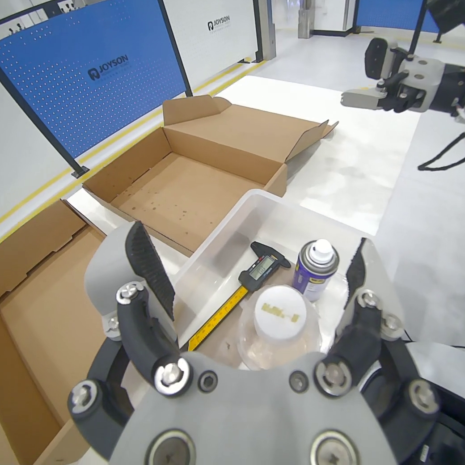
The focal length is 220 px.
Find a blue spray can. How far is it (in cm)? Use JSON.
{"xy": [315, 270], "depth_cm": 22.1}
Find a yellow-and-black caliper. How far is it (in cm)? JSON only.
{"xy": [256, 274], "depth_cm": 31.0}
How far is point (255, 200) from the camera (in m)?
0.302
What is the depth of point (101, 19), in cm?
152.2
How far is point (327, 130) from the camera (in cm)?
52.4
